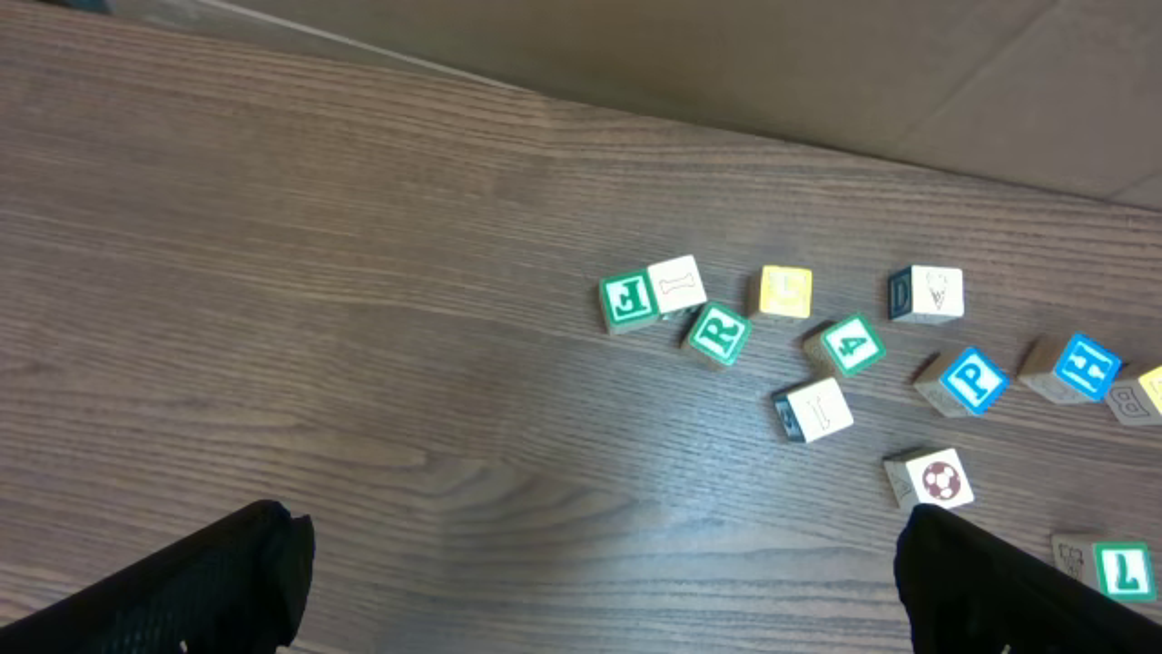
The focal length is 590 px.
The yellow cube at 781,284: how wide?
3.5 centimetres
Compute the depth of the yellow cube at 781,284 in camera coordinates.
35.6 centimetres
